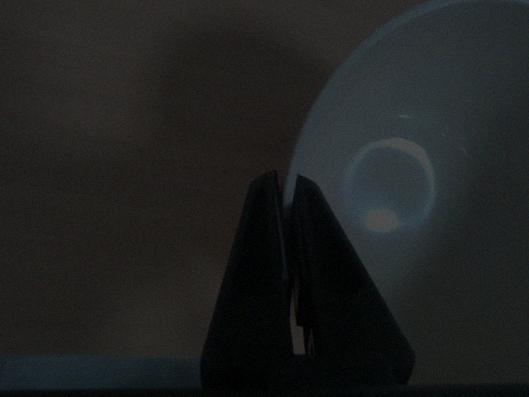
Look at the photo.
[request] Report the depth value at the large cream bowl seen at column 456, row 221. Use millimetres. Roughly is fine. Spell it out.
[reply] one hundred ninety-one millimetres
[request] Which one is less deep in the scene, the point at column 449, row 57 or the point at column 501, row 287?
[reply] the point at column 449, row 57
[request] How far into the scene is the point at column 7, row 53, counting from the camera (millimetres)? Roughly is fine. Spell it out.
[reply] one hundred sixty-four millimetres
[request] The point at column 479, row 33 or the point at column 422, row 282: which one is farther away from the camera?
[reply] the point at column 422, row 282
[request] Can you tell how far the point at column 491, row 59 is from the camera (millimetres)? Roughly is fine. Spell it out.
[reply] one hundred forty-seven millimetres
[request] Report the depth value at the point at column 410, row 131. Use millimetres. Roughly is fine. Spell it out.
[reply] one hundred eighty millimetres
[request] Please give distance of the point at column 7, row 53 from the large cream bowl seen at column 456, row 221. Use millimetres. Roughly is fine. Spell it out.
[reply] two hundred thirty-six millimetres
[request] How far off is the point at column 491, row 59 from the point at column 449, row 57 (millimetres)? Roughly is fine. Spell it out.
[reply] sixteen millimetres
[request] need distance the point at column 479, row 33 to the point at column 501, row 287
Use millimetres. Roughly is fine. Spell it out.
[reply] one hundred sixteen millimetres
